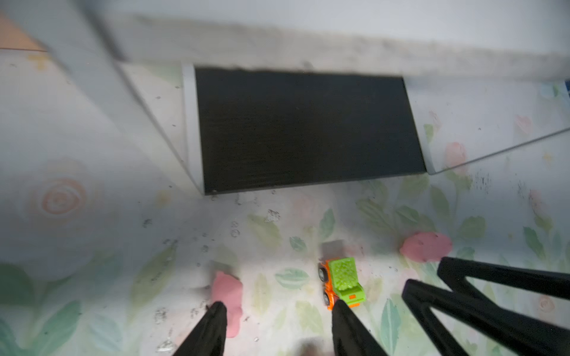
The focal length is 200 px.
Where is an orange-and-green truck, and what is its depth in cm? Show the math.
Position in the image: (337, 271)
Edge pixels: (323, 286), (358, 280)
Size in pixels = √((358 − 323)² + (286 − 280)²) = 36 px
Real size ≈ 3.4 cm
Distance = focal length × real size ÷ size in pixels = 200 × 3.4 ÷ 36 = 18.9 cm
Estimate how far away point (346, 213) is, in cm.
23.4
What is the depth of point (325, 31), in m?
0.042
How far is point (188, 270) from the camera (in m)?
0.186
